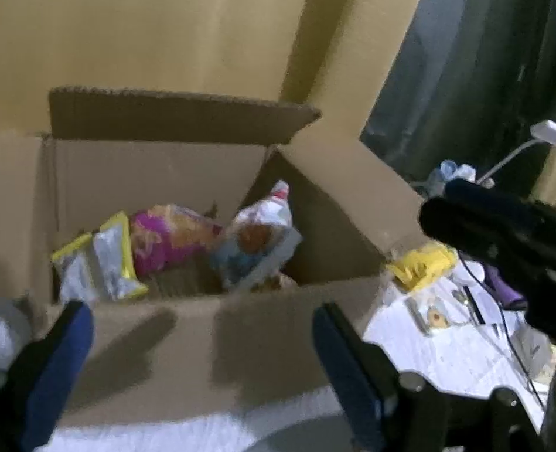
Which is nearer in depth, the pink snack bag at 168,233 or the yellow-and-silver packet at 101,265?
the yellow-and-silver packet
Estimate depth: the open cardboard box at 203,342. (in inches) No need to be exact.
8 inches
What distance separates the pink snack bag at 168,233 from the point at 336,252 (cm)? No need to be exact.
18 centimeters
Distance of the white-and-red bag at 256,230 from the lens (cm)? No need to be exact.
33 centimeters
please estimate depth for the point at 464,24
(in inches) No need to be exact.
32 inches
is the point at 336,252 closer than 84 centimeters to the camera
yes
